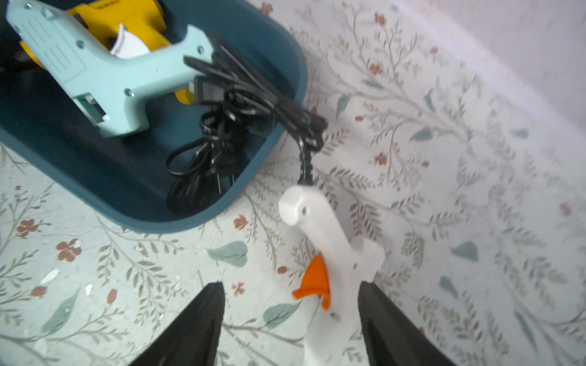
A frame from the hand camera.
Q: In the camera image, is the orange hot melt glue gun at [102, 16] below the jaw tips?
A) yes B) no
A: B
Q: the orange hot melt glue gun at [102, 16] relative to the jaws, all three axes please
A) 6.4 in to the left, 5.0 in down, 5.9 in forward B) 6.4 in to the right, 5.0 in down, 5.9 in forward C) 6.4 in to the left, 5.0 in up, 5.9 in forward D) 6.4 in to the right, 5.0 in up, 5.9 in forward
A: C
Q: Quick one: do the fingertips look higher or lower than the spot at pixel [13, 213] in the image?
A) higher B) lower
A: B
